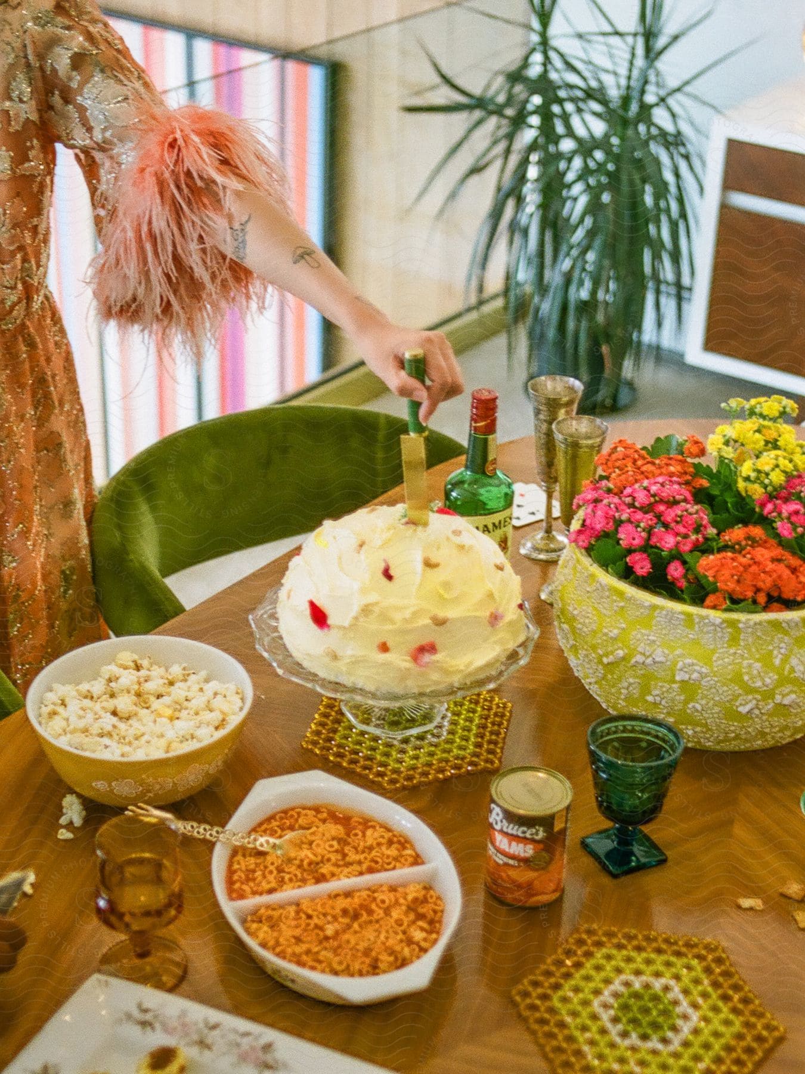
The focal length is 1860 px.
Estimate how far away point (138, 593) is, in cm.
232.8
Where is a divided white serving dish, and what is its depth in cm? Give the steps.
Location: (395, 877)
Edge pixels: (256, 783), (427, 985)
Size in the image = √((427 - 256)² + (985 - 783)²) = 265 px
Real size ≈ 24.1 cm
Distance from the camera = focal length · real size / size in the image = 1860 · 24.1 / 265 = 169.2 cm
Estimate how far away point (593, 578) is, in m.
1.890
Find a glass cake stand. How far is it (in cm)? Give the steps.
Location: (382, 704)
Edge pixels: (257, 651), (496, 685)
Size in the image = √((496 - 257)² + (685 - 651)²) = 241 px
Real size ≈ 24.5 cm
Distance from the camera = focal length · real size / size in the image = 1860 · 24.5 / 241 = 189.1 cm
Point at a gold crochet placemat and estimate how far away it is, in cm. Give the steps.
Location: (415, 751)
Edge pixels: (306, 749), (504, 738)
Size in the image = √((504 - 306)² + (749 - 738)²) = 198 px
Real size ≈ 20.3 cm
Distance from the camera = focal length · real size / size in the image = 1860 · 20.3 / 198 = 190.7 cm
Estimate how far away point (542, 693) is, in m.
2.007
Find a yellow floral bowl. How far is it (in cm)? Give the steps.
Location: (130, 769)
Edge pixels: (40, 743), (250, 703)
Size in the image = √((250 - 40)² + (743 - 703)²) = 214 px
Real size ≈ 20.6 cm
Distance from the camera = focal length · real size / size in the image = 1860 · 20.6 / 214 = 179.0 cm
